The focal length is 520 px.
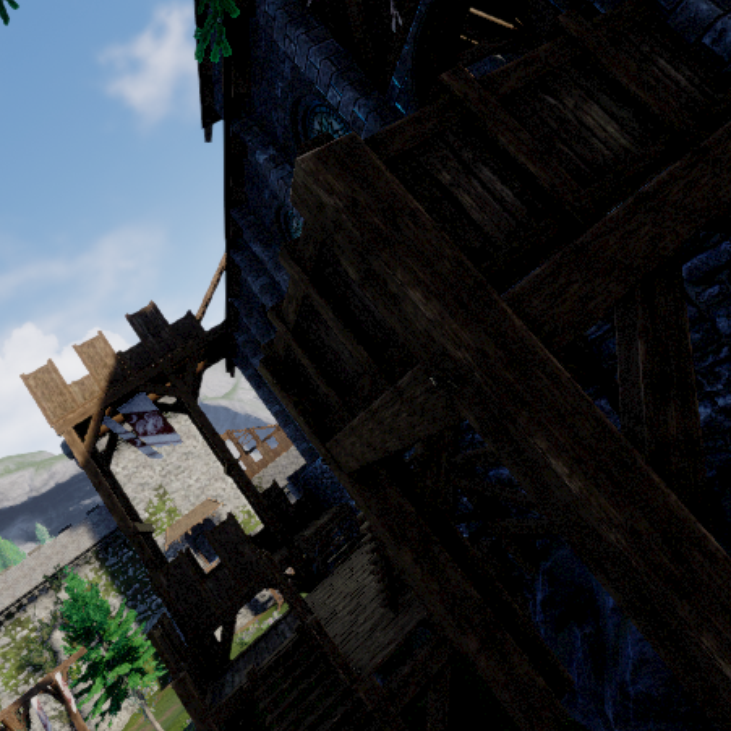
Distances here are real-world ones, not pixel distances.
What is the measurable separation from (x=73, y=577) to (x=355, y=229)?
119ft

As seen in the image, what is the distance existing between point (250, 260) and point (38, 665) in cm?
4912

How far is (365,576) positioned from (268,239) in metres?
8.53

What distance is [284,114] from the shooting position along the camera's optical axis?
840 cm

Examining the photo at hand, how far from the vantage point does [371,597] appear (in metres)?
11.4

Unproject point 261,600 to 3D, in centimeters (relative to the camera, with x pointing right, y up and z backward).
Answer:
(-950, -2056, -4781)

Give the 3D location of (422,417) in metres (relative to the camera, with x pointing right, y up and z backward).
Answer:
(0.28, -0.26, -2.82)

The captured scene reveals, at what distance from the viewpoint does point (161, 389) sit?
18.2 m

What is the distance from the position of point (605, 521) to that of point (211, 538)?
17.1 meters

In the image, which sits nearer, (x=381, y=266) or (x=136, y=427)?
(x=381, y=266)

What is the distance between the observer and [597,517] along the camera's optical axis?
2.07 metres

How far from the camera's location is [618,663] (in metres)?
5.79

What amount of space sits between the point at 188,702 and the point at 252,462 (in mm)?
42312

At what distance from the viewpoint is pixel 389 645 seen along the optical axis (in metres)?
8.61

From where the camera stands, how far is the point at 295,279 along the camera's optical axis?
3322mm

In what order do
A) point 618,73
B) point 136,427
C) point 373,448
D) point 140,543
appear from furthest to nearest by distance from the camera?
point 136,427 > point 140,543 > point 373,448 > point 618,73

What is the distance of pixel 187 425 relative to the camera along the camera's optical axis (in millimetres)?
50722

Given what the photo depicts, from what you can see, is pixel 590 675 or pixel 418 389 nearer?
pixel 418 389

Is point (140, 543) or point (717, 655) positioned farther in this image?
point (140, 543)

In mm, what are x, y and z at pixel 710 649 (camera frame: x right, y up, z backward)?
(1194, -976, -2025)

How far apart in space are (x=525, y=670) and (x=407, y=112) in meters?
5.85

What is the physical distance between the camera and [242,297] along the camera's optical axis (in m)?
16.6

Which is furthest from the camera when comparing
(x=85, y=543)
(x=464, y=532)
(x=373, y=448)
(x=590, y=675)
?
(x=85, y=543)
